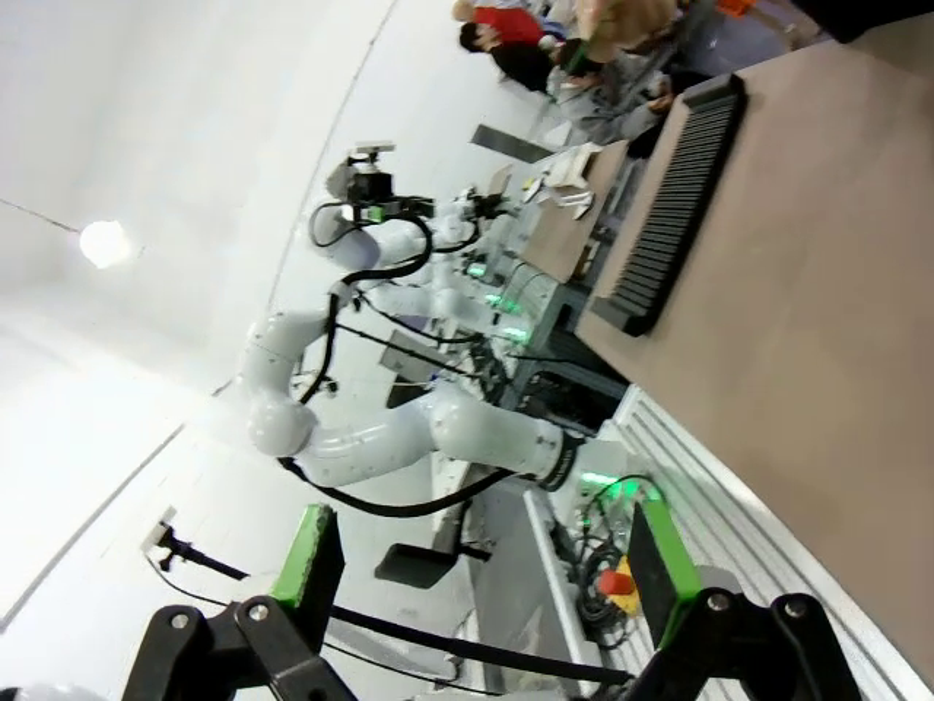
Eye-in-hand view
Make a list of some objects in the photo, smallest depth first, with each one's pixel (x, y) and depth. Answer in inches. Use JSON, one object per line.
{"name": "red emergency stop button", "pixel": [609, 583], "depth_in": 28.4}
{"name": "black slotted rack", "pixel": [647, 279], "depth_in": 32.6}
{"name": "ceiling light", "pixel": [105, 244], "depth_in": 112.8}

